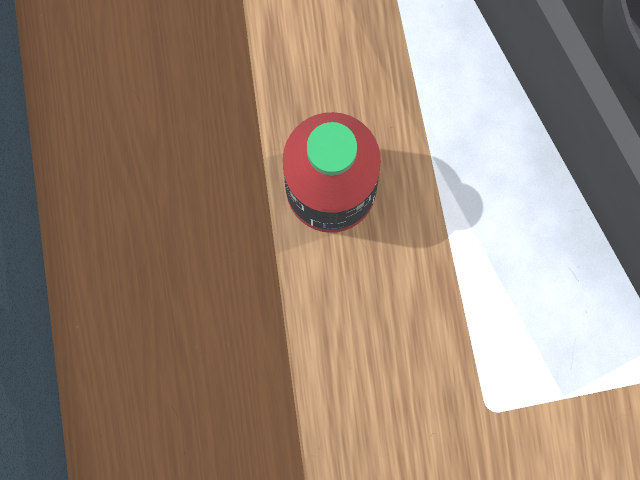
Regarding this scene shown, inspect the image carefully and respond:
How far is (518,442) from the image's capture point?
1.299 metres

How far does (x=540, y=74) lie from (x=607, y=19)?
0.273 feet

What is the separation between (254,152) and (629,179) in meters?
0.943

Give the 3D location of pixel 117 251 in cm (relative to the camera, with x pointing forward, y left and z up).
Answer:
(206.1, 21.2, -1.2)

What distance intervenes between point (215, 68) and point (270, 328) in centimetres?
28.3

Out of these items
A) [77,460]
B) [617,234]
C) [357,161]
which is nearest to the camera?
[357,161]

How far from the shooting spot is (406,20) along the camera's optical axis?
4.388 ft

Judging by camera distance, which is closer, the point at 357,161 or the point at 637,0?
the point at 357,161

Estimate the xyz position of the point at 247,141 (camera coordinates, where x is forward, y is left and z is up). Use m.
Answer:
(2.076, 0.076, 0.104)

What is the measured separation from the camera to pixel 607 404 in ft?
4.273

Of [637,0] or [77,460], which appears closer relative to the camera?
[637,0]

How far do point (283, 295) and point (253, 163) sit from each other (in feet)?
2.527

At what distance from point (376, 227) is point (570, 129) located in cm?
15.1

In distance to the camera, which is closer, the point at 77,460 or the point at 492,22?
the point at 492,22

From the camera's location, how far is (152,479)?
6.655 ft

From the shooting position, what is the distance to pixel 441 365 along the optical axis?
4.285ft

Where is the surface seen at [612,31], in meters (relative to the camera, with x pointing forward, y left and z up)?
(1.295, -0.192, 0.137)

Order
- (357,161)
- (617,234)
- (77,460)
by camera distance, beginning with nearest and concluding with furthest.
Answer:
(357,161)
(617,234)
(77,460)

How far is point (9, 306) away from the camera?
69.79 inches

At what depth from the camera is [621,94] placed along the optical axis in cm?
132.7

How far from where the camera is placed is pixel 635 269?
1.279 m

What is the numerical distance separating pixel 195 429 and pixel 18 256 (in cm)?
28.9

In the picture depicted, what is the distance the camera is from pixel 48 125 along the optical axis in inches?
81.85
